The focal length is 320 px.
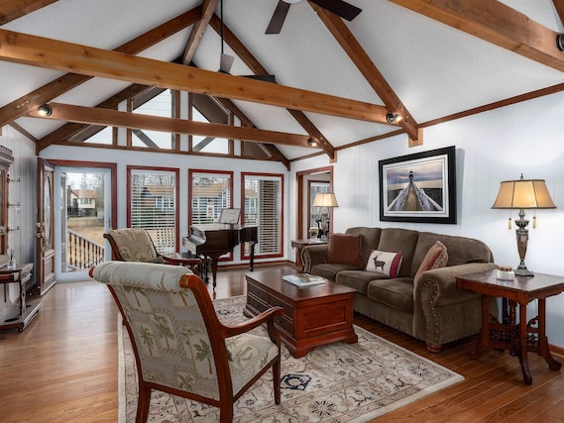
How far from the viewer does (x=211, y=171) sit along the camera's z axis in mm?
6888

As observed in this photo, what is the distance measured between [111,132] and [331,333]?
18.2 ft

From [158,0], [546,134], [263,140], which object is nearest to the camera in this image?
[546,134]

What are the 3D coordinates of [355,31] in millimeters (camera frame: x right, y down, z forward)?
(923, -2262, 3950)

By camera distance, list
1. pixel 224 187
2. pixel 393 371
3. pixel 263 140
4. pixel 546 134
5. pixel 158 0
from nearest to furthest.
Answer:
pixel 393 371
pixel 546 134
pixel 158 0
pixel 263 140
pixel 224 187

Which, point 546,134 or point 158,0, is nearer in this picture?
point 546,134

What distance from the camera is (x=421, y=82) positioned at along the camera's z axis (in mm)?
3917

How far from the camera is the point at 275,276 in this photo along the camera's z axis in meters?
3.75

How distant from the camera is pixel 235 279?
229 inches

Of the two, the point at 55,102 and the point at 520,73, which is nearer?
the point at 520,73

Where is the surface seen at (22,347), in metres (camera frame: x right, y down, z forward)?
(-2.48, 1.30, 3.03)

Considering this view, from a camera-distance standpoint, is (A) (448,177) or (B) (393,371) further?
(A) (448,177)

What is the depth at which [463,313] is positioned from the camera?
3026mm

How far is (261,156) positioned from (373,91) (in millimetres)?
3428

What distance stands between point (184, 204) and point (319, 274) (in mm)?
3531

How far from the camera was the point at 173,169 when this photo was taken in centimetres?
655

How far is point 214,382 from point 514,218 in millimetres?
3443

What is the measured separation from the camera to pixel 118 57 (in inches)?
111

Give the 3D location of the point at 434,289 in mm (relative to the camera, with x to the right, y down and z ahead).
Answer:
(1373, 704, 2822)

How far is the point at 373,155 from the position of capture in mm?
5308

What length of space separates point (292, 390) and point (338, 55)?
4135 mm

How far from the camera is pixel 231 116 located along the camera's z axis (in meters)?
7.01

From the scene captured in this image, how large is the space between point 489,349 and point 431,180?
215 centimetres
